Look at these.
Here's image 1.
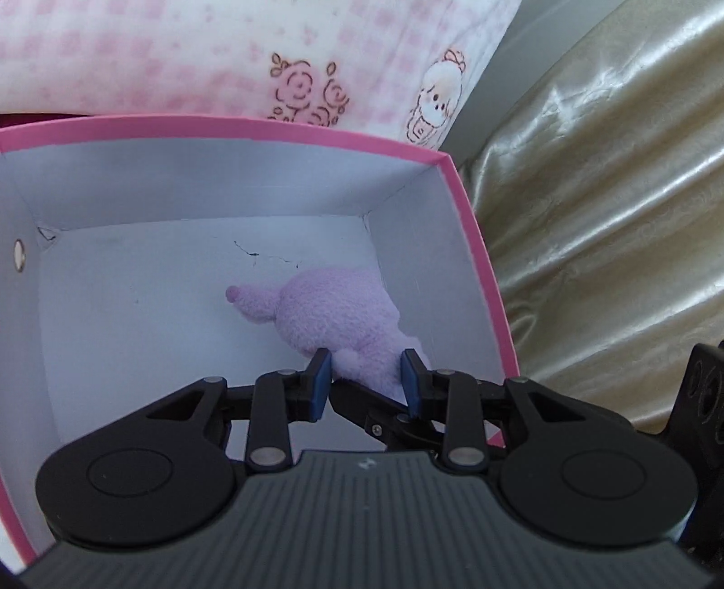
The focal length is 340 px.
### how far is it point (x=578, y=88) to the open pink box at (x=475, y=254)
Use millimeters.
Around 409 millimetres.

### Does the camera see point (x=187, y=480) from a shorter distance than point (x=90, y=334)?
Yep

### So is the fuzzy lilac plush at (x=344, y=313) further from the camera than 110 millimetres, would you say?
Yep

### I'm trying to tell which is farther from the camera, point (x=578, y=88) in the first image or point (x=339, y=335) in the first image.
It would be point (x=578, y=88) in the first image.

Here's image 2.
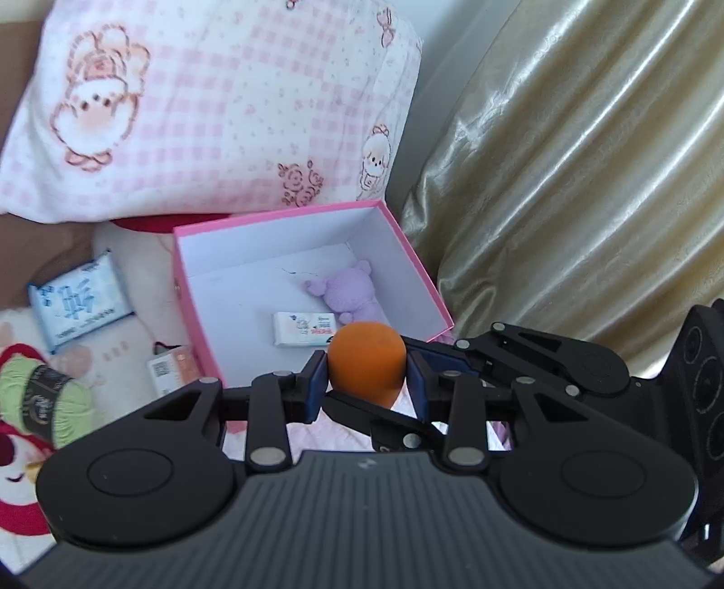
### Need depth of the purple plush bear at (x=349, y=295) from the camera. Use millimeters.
About 457 millimetres.

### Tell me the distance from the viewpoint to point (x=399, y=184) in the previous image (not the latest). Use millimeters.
261 millimetres, roughly.

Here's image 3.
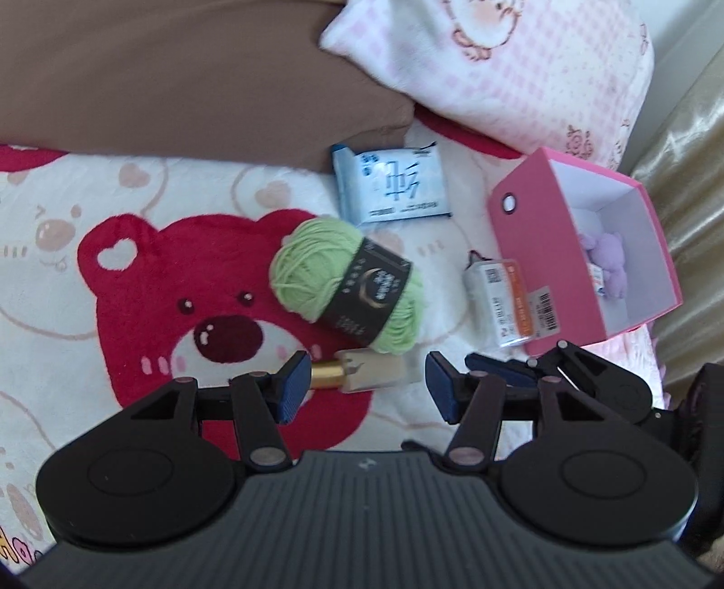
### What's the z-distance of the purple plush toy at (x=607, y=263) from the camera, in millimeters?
Depth: 408 millimetres.

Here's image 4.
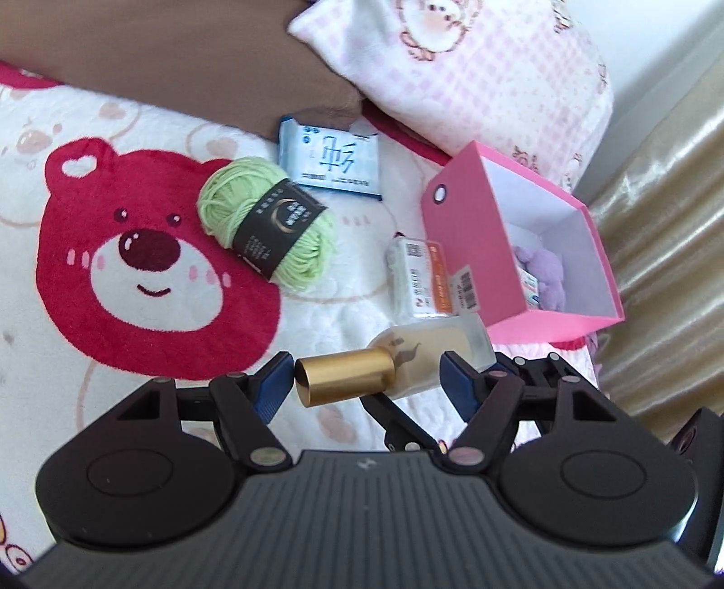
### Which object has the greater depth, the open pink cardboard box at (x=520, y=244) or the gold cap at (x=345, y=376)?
Looks like the open pink cardboard box.

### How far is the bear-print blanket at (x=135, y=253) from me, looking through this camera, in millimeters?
I'd estimate 228 millimetres.

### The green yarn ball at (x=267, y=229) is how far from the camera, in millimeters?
Maybe 239 millimetres.

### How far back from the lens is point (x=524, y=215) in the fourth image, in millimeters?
It's about 493 millimetres away.

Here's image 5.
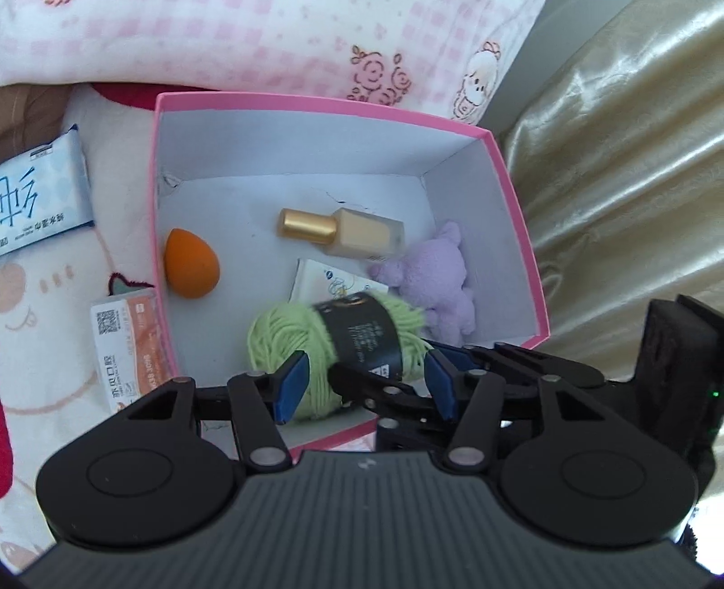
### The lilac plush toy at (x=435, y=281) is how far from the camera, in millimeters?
309 millimetres.

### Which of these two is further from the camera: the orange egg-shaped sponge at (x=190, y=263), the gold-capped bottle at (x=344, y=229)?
Farther: the gold-capped bottle

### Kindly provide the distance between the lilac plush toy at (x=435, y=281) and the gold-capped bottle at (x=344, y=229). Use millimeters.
98 millimetres or so.

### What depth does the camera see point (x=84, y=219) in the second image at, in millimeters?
It's roughly 268 millimetres from the lens.

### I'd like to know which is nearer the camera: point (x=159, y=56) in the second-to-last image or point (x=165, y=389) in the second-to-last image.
point (x=165, y=389) in the second-to-last image

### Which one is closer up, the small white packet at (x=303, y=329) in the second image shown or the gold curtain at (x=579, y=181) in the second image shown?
The nearer one is the small white packet.

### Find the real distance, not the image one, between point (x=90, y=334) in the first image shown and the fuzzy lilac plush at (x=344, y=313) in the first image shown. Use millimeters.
Roughly 166 millimetres.

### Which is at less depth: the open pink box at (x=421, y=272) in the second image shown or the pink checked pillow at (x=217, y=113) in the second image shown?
The pink checked pillow, by the look of it.

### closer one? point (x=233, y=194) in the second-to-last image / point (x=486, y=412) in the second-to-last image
Point (x=486, y=412) in the second-to-last image, I think.

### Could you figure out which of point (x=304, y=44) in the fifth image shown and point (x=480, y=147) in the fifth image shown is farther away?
point (x=480, y=147) in the fifth image shown

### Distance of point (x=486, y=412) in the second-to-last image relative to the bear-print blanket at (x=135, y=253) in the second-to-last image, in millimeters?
270 millimetres

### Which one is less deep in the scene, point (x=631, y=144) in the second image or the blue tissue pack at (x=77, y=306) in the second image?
The blue tissue pack at (x=77, y=306) in the second image is in front.

